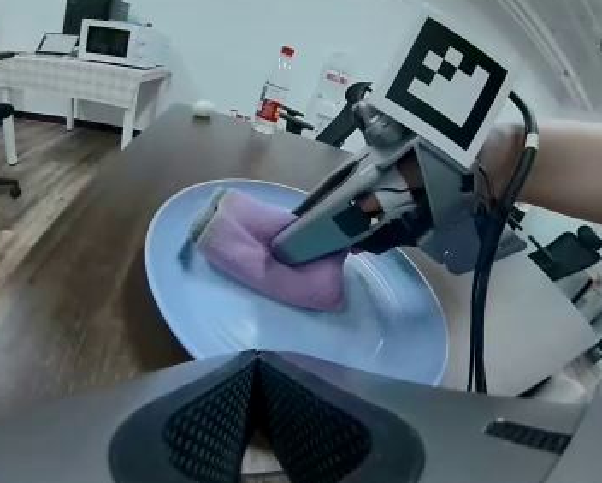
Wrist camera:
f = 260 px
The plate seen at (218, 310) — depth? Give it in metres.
Somewhere near 0.162 m.
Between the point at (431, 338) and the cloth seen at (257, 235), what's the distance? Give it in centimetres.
Estimated: 16.0 cm.
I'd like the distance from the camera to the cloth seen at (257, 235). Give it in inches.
I'd say 7.7 in.
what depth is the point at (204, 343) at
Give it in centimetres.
Estimated at 13.1 cm.
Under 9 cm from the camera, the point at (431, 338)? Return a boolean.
false
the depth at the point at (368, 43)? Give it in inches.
It's roughly 89.2 in from the lens.
